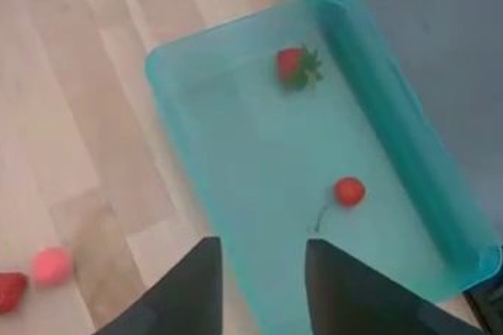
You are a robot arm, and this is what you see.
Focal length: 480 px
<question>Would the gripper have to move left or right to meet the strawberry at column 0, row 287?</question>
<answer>left</answer>
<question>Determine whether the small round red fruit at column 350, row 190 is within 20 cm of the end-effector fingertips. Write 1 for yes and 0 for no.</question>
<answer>0</answer>
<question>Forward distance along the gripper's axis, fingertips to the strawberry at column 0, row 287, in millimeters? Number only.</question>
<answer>199</answer>
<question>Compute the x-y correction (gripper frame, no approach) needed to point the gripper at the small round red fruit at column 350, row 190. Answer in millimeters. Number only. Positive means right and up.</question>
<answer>[105, -84]</answer>
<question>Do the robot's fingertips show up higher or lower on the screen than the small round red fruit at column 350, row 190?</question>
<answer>lower</answer>
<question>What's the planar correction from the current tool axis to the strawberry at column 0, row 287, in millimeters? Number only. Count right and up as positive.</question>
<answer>[-163, -130]</answer>
